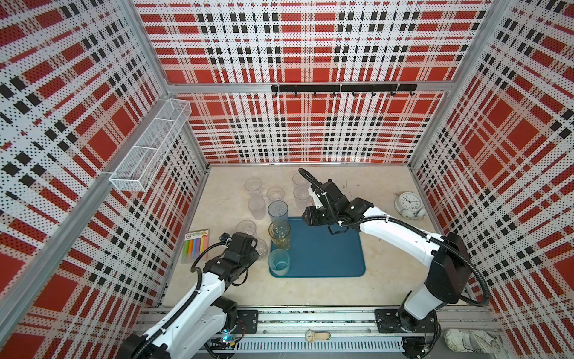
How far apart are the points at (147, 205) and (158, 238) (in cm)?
15.2
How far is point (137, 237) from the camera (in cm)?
76.0
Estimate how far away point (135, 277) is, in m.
0.76
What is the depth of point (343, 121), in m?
1.08
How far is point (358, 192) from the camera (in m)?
1.12
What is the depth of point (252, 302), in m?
0.80
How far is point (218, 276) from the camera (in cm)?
55.9
